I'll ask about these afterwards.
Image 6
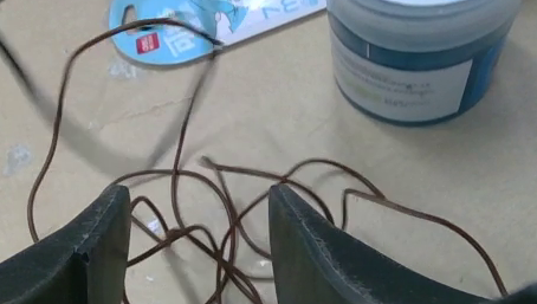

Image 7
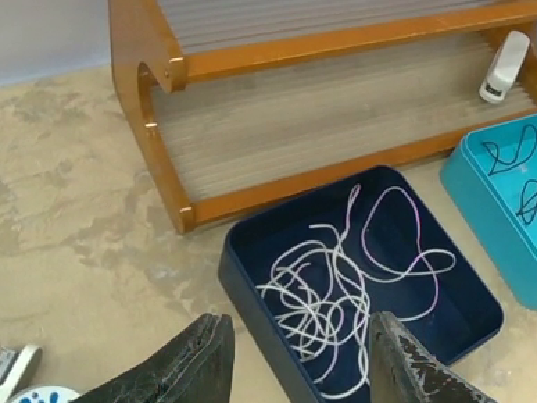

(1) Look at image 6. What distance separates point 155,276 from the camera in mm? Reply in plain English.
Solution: Point 155,276 lies at roughly 207 millimetres from the camera.
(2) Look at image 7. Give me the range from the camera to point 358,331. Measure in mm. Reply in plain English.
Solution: Point 358,331 has a depth from the camera of 510 millimetres.
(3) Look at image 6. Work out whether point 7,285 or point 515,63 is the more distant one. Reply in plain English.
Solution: Of point 7,285 and point 515,63, the more remote from the camera is point 515,63.
